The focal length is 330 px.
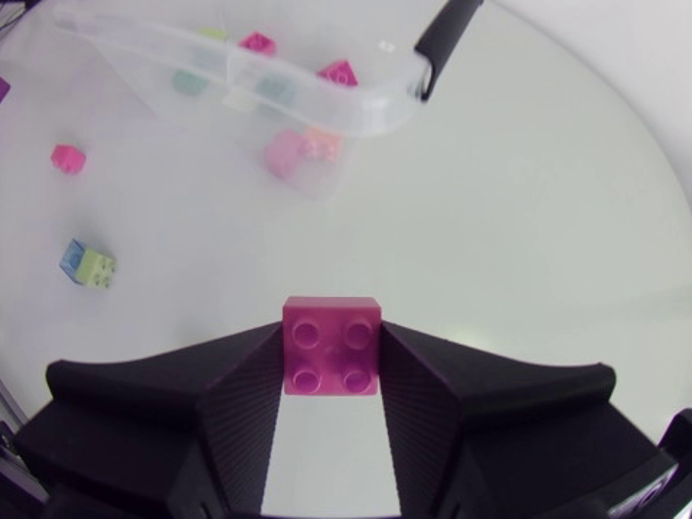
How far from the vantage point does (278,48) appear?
0.312 metres

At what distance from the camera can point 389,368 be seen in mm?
84

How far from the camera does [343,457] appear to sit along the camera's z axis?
24.3 cm

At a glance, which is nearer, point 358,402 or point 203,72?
point 203,72

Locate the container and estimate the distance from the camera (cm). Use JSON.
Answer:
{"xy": [319, 107], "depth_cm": 11.3}

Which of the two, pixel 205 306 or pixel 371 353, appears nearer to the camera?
pixel 371 353

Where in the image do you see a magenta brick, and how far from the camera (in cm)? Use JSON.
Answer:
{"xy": [330, 346], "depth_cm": 9.8}

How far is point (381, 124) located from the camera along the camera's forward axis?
0.117 m

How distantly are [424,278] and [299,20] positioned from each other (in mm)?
338

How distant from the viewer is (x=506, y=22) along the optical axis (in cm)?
38.2

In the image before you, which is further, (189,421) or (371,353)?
(371,353)

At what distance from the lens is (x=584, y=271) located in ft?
0.987

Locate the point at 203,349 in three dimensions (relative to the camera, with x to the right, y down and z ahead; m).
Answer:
(-0.031, 0.020, 0.065)

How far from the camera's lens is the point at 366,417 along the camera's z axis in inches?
9.93

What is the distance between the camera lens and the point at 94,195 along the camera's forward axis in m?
0.263

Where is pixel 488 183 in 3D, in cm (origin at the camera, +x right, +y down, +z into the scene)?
(14.6, -7.6, 30.7)

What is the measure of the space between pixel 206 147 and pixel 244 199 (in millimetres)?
71

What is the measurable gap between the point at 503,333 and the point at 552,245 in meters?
0.114

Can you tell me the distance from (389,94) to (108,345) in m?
0.304
